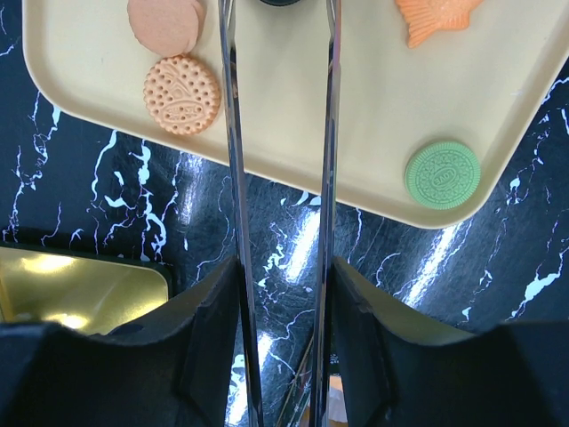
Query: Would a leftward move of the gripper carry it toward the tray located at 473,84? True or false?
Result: False
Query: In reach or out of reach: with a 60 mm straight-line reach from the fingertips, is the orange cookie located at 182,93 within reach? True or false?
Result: False
